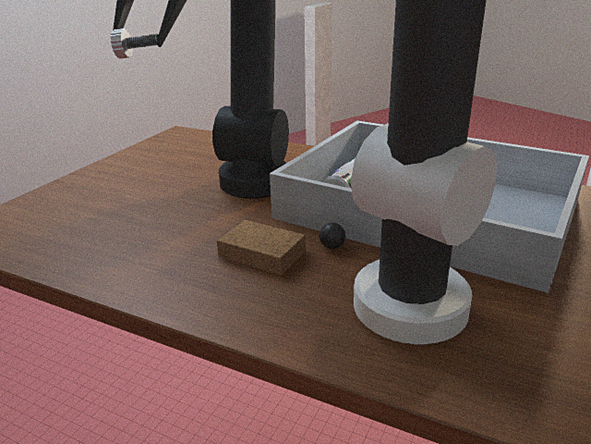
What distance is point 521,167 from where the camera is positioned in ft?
2.855

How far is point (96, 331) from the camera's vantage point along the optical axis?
1.862 metres

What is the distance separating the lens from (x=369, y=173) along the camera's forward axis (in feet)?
1.695

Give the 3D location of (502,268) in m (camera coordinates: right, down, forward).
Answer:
(0.256, 0.058, 0.646)

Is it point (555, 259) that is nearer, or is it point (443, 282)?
point (443, 282)

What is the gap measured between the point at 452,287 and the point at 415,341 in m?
0.081

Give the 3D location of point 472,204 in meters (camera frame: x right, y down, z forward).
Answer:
(0.171, -0.017, 0.505)

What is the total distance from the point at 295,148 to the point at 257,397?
33.12 inches

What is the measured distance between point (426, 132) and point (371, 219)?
26.1cm

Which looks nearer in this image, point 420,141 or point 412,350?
point 420,141

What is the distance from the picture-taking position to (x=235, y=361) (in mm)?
556

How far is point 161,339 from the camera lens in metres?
0.600

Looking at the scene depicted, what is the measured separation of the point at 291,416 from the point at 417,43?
128.7 centimetres

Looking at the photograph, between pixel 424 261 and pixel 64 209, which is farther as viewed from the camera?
pixel 64 209

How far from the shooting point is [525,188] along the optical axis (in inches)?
34.64

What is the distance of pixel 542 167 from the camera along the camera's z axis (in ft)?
2.796

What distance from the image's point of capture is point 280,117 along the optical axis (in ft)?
2.832
